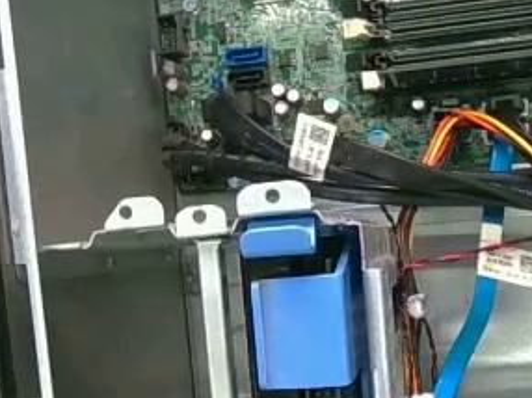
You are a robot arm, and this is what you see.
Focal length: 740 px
Does a 0.01 m opening suffice to grasp the blue plastic latch @ 302,313 across its width? Write 1 for yes and 0 for no.
0
How far away does the blue plastic latch @ 302,313 sit from the point where this was shot? Report lengths in metres.
About 0.171 m.
